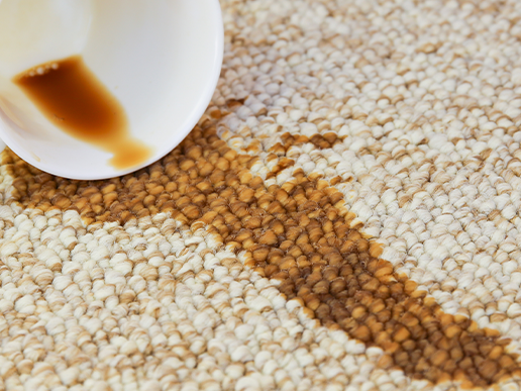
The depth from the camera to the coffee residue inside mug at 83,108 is 0.37 meters.
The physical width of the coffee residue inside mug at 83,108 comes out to 0.02 meters.
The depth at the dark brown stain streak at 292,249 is 0.35 meters.
